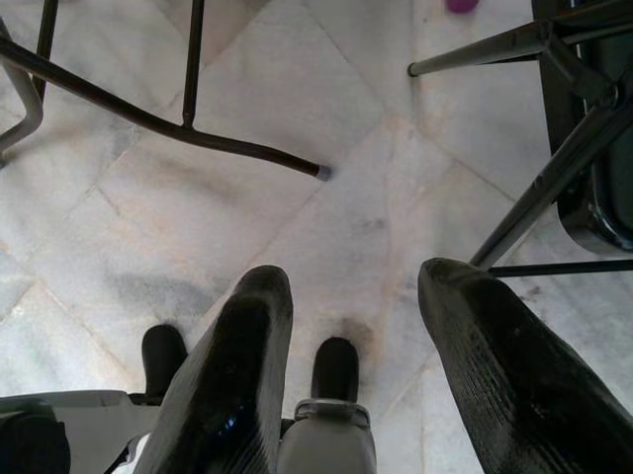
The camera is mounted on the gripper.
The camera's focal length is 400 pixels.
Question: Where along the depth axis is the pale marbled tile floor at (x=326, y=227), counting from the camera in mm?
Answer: 677 millimetres from the camera.

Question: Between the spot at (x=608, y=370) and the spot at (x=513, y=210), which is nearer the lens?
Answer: The spot at (x=513, y=210) is closer to the camera.

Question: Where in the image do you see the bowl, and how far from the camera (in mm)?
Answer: I can't spot any bowl.

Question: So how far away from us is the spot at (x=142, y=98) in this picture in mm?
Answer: Somewhere near 740 millimetres.

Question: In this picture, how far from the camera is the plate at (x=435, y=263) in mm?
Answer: I can't find the plate in this picture.

